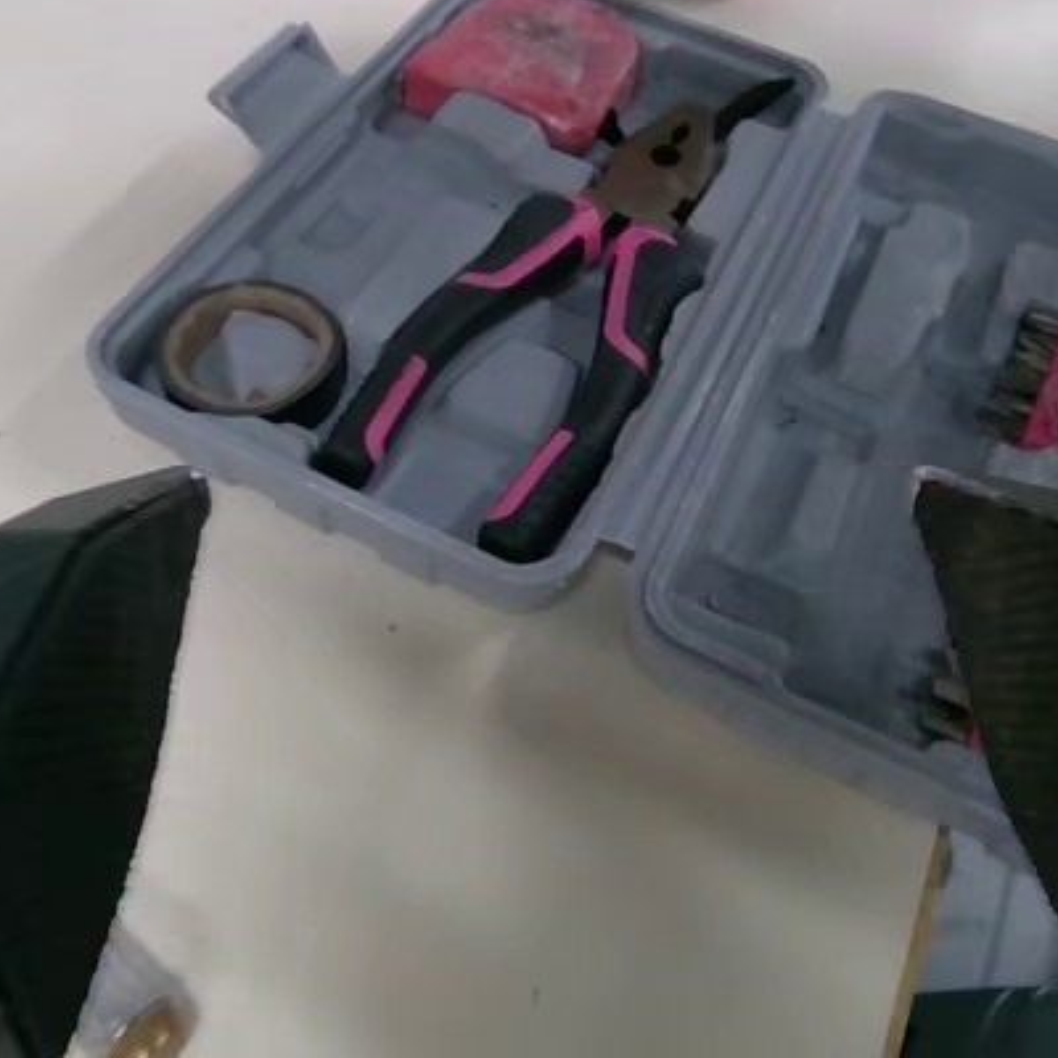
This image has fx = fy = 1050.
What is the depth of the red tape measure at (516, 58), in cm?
30.9
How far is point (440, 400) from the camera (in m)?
0.244
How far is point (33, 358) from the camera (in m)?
0.251
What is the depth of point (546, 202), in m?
0.272
